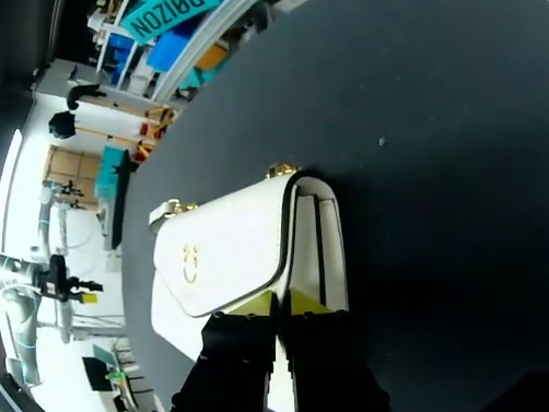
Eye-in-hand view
<question>The spot at pixel (x=168, y=57) or the spot at pixel (x=273, y=92), which one's closer?</question>
<answer>The spot at pixel (x=273, y=92).</answer>
<question>Tell me the distance from the viewpoint to the spot at pixel (x=346, y=149). [centimetres]</question>
<answer>Approximately 15 cm.</answer>
<question>Depth estimate for the spot at pixel (x=160, y=57), please. [centimetres]</question>
<answer>Approximately 71 cm.</answer>
<question>For this image, is the camera closer to the spot at pixel (x=117, y=232) or not, when compared with the spot at pixel (x=136, y=126)?</question>
<answer>Yes.</answer>
<question>Compute the depth of the spot at pixel (x=266, y=211) in camera coordinates. [centimetres]</question>
<answer>Approximately 13 cm.</answer>
<question>Tell me the distance between the spot at pixel (x=117, y=232) and the spot at pixel (x=266, y=211). [centimetres]</question>
<answer>Approximately 158 cm.</answer>
